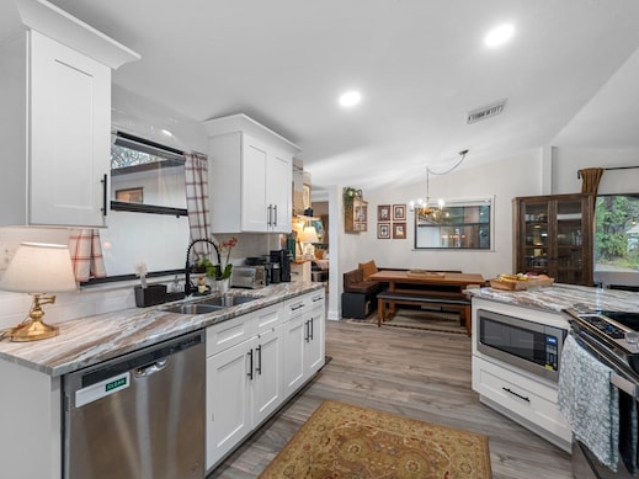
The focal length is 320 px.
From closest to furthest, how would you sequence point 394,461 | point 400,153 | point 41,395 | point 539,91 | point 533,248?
point 41,395 < point 394,461 < point 539,91 < point 400,153 < point 533,248

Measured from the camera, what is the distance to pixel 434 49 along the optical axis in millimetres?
2149

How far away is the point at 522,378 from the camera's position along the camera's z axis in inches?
89.0

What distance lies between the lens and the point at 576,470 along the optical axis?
1.77 m

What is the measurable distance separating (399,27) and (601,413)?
2134mm

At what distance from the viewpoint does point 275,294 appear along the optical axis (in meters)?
2.46

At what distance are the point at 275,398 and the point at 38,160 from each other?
6.66ft

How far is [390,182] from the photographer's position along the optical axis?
20.7 ft

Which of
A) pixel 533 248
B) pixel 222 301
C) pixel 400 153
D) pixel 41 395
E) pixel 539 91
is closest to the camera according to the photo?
pixel 41 395

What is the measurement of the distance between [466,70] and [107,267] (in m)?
2.96

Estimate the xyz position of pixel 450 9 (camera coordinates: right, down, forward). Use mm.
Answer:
(730, -1293, 1793)

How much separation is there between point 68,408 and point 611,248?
656 centimetres

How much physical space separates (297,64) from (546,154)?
17.3 feet

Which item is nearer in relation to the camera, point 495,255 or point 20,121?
point 20,121

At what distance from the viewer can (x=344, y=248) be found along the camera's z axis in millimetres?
5710

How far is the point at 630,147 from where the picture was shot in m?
4.94

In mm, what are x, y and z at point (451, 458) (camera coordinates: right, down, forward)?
(816, 1365, 1979)

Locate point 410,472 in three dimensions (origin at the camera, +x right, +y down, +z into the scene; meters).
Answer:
(0.53, 1.36, 1.86)

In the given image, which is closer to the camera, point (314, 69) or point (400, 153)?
point (314, 69)

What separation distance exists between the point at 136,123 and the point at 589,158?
6428 millimetres

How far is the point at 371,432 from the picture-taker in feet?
7.32

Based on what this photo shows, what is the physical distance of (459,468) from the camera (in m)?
1.90
